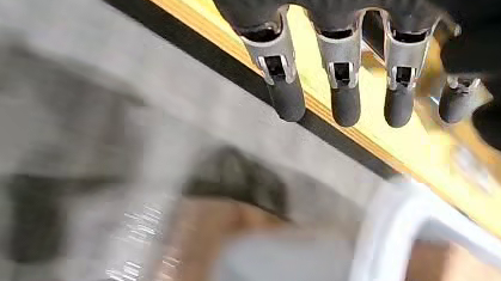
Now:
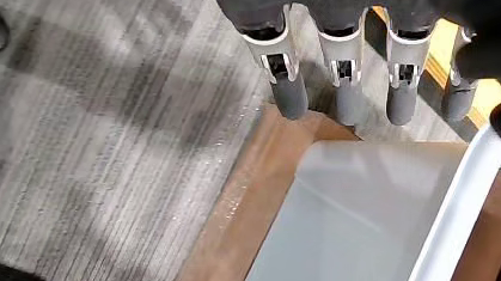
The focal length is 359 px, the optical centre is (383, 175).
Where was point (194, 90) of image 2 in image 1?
[89, 202]
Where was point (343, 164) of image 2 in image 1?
[261, 260]
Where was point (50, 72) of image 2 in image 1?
out of view
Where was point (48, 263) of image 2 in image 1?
out of view
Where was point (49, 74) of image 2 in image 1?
out of view
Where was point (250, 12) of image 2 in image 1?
on the gripper
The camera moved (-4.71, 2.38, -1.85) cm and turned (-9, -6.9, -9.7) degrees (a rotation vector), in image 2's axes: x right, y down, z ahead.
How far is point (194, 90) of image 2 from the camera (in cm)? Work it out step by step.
Same point in image 1: (89, 202)
Lens distortion: small
With the camera's turn undone = (89, 202) rotated by (9, 6.9, 9.7) degrees = (157, 103)
Shift in x = 157 - 194 = -37 px
Pixels from centre = 157 - 383 = -226 px
Depth = (focal length * move right - pixels from centre * move ahead) / shift = (359 * (-4.71) - (-226) * (-1.85)) / (-37) = (-1690.89 - 418.1) / (-37) = -2108.99 / (-37) = 57.0 cm
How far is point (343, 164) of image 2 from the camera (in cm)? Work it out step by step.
Same point in image 1: (261, 260)
Lens distortion: small
With the camera's turn undone = (261, 260) rotated by (9, 6.9, 9.7) degrees = (302, 184)
Shift in x = 302 - 343 = -41 px
Pixels from centre = 302 - 383 = -81 px
Depth = (focal length * move right - pixels from centre * move ahead) / shift = (359 * (-4.71) - (-81) * (-1.85)) / (-41) = (-1690.89 - 149.85) / (-41) = -1840.74 / (-41) = 44.9 cm
